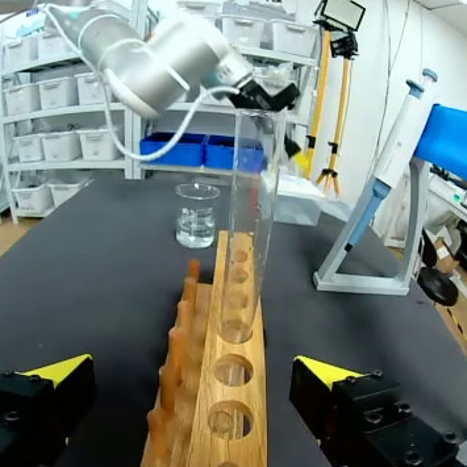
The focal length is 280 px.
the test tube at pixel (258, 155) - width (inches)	0.8
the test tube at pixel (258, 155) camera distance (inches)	4.1
